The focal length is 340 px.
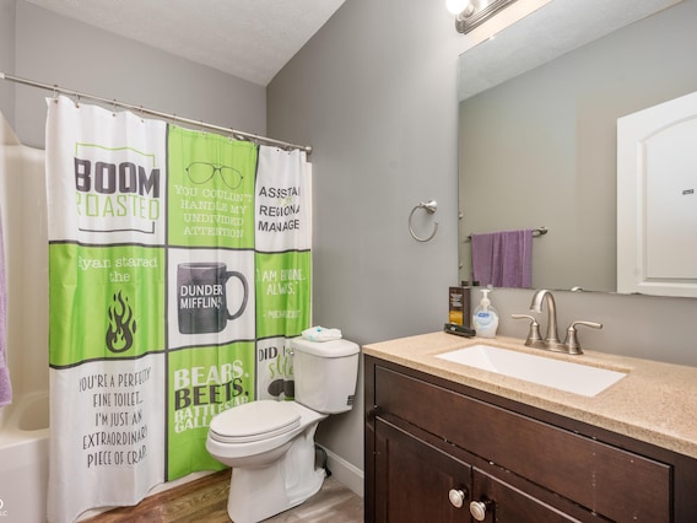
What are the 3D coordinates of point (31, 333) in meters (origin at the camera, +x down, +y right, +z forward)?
(0.42, -1.85, 2.06)

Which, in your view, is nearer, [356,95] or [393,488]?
[393,488]

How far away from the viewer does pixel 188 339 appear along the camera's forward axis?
6.09 ft

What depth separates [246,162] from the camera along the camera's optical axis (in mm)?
2049

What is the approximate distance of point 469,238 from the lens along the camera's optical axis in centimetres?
136

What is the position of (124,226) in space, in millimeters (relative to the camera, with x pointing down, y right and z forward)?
(-167, -1066, 1670)

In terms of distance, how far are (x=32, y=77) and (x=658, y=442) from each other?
3084mm

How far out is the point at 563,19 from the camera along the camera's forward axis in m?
1.12

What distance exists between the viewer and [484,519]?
30.5 inches

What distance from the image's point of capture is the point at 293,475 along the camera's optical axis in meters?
1.76

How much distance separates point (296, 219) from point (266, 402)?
3.52 ft

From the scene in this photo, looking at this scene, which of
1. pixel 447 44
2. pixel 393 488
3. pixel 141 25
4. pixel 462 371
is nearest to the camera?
pixel 462 371

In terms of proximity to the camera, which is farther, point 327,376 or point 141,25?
point 141,25

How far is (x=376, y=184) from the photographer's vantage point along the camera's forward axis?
1793mm

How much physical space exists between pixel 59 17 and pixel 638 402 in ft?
10.6

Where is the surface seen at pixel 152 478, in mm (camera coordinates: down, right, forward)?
(1083, -975, 1744)

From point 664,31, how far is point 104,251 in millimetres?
2223

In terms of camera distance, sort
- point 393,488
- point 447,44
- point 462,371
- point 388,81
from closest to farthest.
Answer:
point 462,371 < point 393,488 < point 447,44 < point 388,81

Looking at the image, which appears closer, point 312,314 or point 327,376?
point 327,376

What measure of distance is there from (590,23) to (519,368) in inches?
43.9

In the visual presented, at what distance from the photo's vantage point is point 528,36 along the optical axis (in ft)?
3.97

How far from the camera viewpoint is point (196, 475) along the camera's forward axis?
6.29ft

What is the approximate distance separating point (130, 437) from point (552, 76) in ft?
7.64
